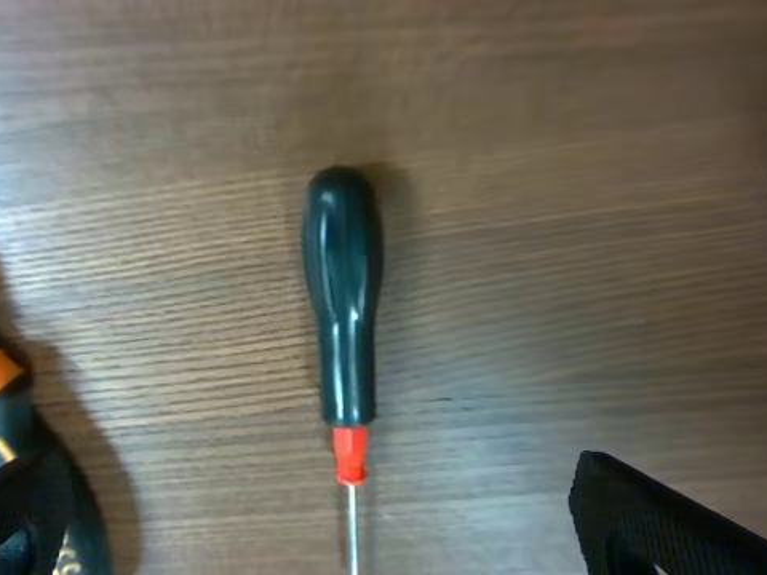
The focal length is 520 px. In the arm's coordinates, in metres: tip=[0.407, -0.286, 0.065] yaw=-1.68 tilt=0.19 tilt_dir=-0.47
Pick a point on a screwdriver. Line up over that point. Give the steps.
Screwdriver: at (344, 320)
Where the gripper would land: (308, 335)
Gap right in the picture ~ 0.010 m
Gap up in the picture ~ 0.011 m
Picture right, in the arm's axes = (cos(yaw), sin(yaw)) = (cos(-1.68), sin(-1.68)) = (-0.109, -0.994)
Picture up, in the arm's axes = (-sin(yaw), cos(yaw)) = (0.994, -0.109)
Move = gap right * picture right + gap up * picture up = 0.010 * (-0.109, -0.994) + 0.011 * (0.994, -0.109) = (0.010, -0.011) m
Target = tip + move = (0.407, -0.286) + (0.010, -0.011) = (0.417, -0.297) m
Distance to move = sqrt(0.010**2 + (-0.011)**2) = 0.015 m
Lined up already (within 0.02 m)? 0.015 < 0.02, so yes
